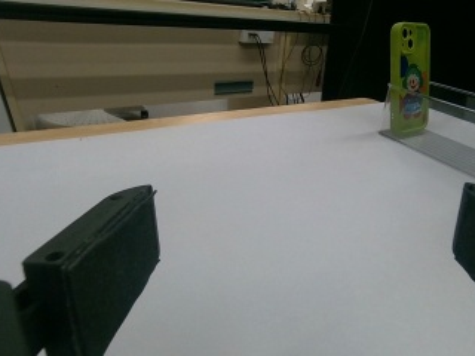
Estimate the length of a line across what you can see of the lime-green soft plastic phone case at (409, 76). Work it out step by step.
True span ≈ 14.8 cm
Opposite edges: (408, 132), (411, 23)
Span in the image = √((411 − 408)² + (132 − 23)²) = 109 px
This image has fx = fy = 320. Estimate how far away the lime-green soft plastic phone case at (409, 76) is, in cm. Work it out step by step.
Distance from the camera = focal length × true span ÷ span in the image = 320 × 14.8 ÷ 109 = 43.4 cm
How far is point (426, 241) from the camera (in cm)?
26.2
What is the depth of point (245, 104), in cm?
169.9
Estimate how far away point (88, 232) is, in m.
0.067
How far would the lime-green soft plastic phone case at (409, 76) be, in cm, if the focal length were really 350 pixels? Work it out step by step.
Distance from the camera = focal length × true span ÷ span in the image = 350 × 14.8 ÷ 109 = 47.5 cm
